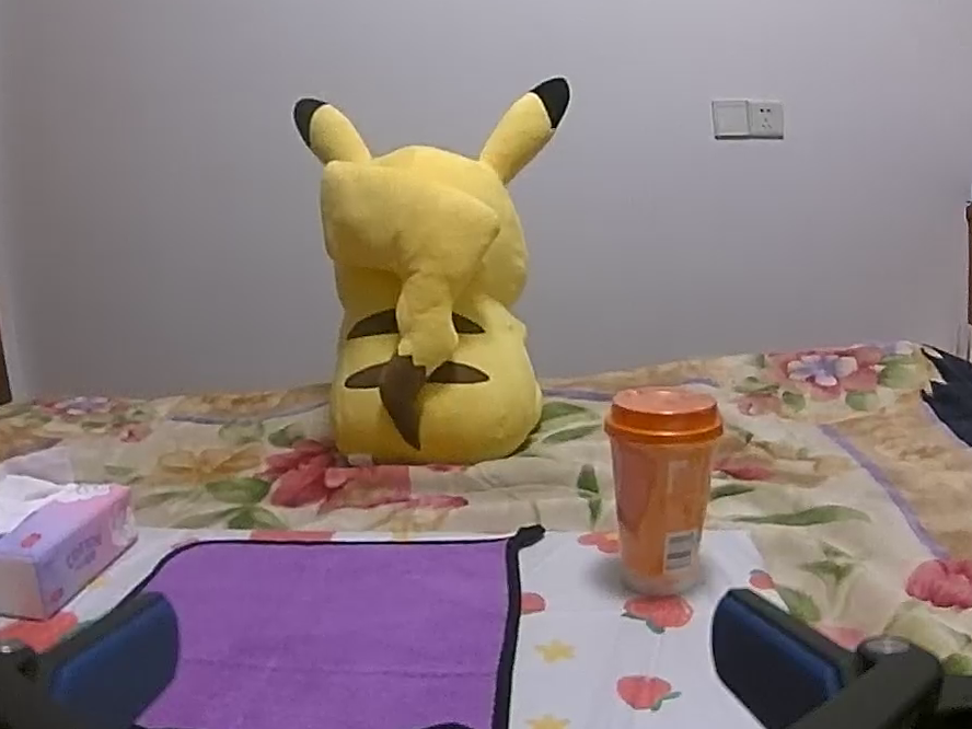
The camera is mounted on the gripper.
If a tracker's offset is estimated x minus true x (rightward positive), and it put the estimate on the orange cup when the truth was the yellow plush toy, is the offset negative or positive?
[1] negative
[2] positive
2
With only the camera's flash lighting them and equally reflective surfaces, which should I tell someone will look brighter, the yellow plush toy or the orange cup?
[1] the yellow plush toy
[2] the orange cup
2
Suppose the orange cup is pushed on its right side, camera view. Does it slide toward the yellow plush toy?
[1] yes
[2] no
1
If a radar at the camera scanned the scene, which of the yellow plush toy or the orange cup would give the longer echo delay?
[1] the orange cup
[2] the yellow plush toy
2
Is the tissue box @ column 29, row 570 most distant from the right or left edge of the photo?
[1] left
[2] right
2
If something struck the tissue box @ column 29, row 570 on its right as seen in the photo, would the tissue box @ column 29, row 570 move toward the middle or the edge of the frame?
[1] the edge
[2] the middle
1
